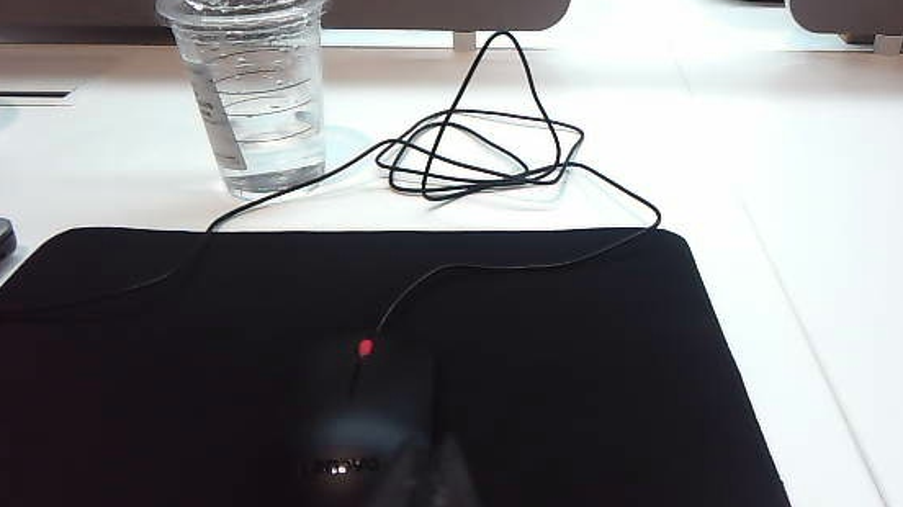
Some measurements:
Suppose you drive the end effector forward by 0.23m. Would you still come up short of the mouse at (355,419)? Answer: no
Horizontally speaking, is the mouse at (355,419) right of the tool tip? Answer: no
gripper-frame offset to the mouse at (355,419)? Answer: left 0.046m / down 0.130m / forward 0.119m
